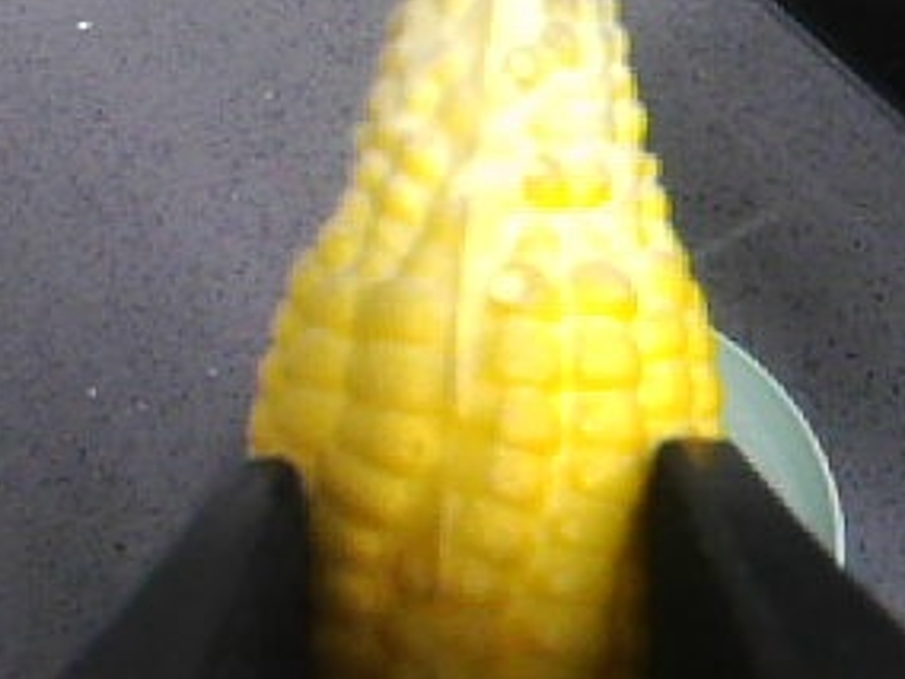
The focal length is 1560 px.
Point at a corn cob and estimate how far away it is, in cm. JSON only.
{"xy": [492, 345], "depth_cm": 11.3}
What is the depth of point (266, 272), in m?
0.656
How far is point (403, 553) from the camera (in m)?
0.110
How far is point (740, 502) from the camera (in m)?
0.105
